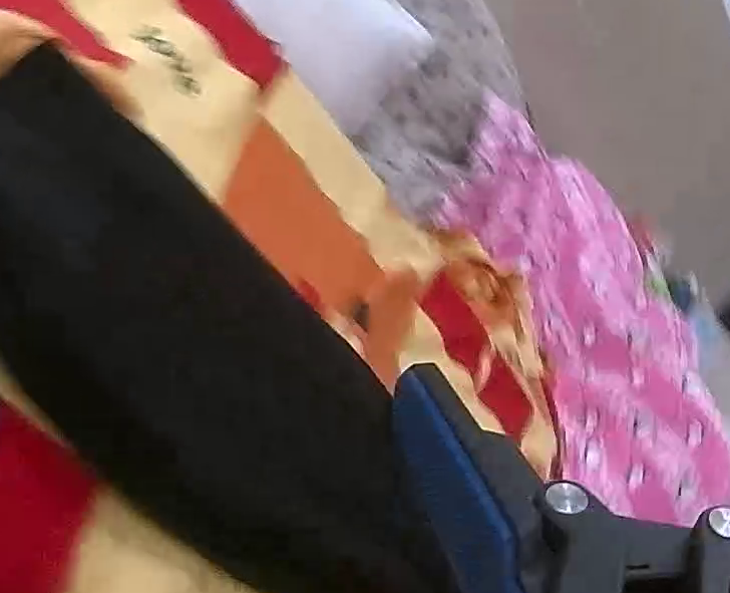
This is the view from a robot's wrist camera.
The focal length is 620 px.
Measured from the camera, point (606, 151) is 5.6 feet away.
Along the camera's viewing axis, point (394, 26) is 3.4 feet out.
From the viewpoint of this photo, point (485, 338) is 2.1 feet away.
